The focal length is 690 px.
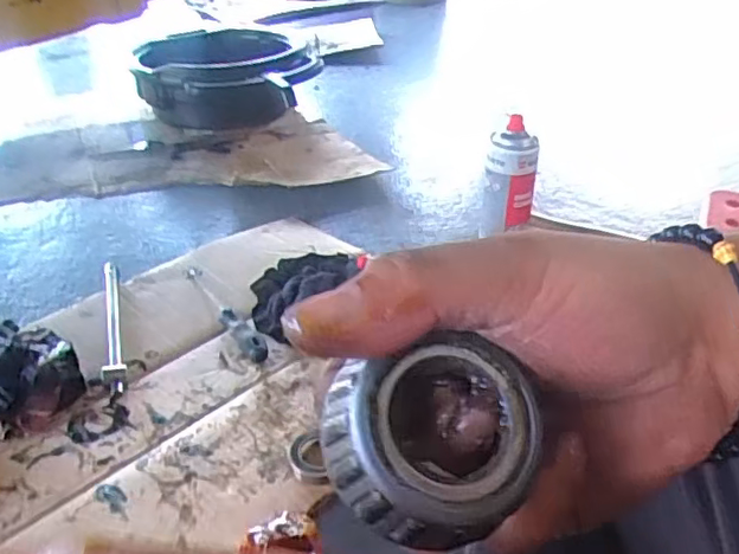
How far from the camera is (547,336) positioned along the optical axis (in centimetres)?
17.3

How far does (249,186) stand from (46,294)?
0.360 m

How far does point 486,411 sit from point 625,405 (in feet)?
0.157

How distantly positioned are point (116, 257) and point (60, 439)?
1.236 ft

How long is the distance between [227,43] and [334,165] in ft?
1.557

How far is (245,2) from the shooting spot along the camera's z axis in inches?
98.88

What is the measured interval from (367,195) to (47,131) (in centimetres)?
70.8

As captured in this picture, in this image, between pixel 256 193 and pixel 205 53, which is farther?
pixel 205 53

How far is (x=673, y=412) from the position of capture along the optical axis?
0.192 meters

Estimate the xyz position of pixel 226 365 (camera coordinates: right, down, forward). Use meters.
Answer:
(-0.167, 0.103, 0.810)

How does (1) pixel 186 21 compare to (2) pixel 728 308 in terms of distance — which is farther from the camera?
(1) pixel 186 21

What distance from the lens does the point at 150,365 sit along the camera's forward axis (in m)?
0.811

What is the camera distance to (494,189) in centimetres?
89.2

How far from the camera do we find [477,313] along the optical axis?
168 mm

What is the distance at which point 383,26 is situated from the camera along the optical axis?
2110 mm

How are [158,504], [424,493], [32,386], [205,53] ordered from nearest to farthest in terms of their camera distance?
1. [424,493]
2. [158,504]
3. [32,386]
4. [205,53]

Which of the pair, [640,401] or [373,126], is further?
[373,126]

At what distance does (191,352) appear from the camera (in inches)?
32.68

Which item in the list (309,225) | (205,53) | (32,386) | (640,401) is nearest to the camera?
(640,401)

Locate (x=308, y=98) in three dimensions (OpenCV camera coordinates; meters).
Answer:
(-0.141, -0.412, 1.596)

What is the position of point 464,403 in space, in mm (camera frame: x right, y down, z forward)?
(24, 31, 171)

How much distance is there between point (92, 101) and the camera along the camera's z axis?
5.920 ft

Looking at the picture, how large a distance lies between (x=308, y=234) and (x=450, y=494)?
0.911 meters
